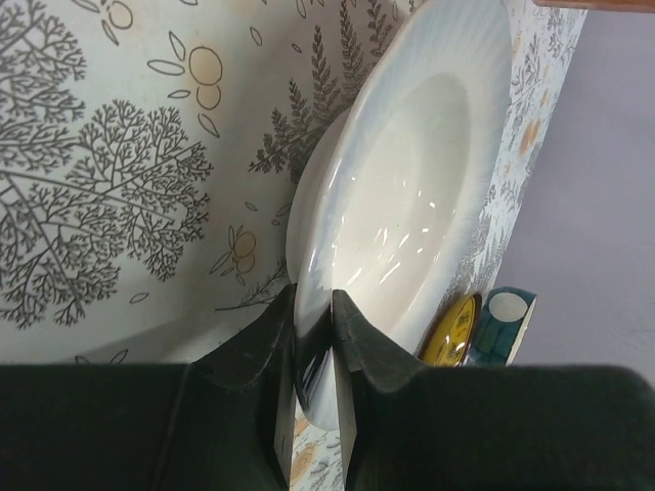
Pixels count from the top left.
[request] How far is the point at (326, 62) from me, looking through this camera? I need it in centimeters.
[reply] 14.6
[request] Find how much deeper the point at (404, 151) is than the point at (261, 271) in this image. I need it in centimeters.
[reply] 3.3
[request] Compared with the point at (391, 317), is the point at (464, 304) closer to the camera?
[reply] nope
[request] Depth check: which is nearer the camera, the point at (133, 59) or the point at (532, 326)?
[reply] point at (133, 59)
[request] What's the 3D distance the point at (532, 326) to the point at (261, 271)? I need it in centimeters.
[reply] 58.8
